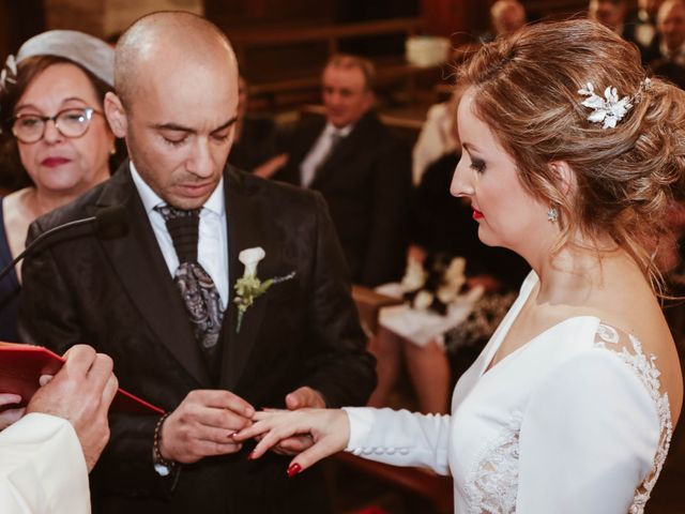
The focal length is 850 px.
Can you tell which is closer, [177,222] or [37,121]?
[177,222]

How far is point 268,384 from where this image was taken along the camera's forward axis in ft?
6.94

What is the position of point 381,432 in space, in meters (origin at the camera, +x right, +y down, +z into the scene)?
(0.09, 0.41, 2.00)

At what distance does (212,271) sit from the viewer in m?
2.10

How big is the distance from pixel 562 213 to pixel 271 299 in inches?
30.1

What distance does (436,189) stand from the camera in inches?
187

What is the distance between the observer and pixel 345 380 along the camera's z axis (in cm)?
215

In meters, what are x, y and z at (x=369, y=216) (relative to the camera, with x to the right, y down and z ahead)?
(0.17, -0.24, 5.20)

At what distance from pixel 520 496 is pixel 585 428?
207 millimetres

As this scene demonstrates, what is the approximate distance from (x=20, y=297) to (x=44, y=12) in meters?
5.61

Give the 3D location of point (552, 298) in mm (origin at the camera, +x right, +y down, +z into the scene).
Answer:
(415, 81, 1684)

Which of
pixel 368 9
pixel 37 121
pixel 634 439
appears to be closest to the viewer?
pixel 634 439

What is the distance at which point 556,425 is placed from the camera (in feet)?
4.91

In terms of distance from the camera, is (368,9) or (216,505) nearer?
(216,505)

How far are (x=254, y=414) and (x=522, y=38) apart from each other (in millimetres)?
978

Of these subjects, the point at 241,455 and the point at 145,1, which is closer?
the point at 241,455

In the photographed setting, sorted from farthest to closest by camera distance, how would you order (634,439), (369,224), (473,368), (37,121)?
(369,224)
(37,121)
(473,368)
(634,439)

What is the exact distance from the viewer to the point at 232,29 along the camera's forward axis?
12648 mm

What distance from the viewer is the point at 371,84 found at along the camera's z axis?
18.2 feet

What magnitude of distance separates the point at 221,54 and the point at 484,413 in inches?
39.7

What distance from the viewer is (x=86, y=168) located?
2.54 m

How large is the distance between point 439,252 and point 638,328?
3096 millimetres

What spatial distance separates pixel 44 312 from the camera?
6.63ft
